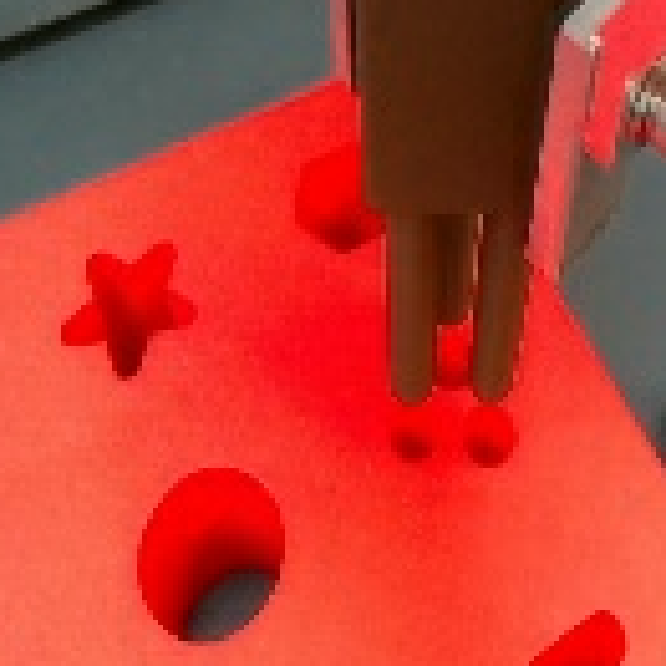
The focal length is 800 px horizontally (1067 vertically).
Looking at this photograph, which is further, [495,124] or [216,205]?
[216,205]

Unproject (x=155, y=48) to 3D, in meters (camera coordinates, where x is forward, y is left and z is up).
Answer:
(0.364, 0.079, 0.096)

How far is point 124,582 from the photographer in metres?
0.199

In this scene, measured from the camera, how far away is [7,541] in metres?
0.205

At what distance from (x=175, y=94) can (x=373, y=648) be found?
0.223 meters

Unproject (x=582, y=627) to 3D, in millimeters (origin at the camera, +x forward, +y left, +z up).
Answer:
(190, -61, -54)

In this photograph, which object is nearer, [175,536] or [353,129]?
[175,536]

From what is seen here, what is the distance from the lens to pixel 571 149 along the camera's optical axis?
0.114m

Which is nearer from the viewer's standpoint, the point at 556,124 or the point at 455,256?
the point at 556,124

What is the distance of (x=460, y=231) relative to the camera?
0.593ft

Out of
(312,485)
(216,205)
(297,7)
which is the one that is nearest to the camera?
(312,485)

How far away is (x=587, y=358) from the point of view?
0.219 metres

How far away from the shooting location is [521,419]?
0.695 ft

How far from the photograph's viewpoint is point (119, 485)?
21.0cm

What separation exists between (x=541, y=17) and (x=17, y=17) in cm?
30.1

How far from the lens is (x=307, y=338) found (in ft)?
0.747

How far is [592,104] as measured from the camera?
10.9cm

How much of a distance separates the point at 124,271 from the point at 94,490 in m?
0.056

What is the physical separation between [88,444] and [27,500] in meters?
0.017

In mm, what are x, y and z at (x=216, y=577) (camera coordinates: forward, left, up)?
(243, 34, -54)

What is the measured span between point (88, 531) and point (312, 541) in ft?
0.181

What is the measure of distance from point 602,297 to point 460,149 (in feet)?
0.568

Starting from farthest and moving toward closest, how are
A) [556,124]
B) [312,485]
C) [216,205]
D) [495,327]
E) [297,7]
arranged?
[297,7], [216,205], [312,485], [495,327], [556,124]
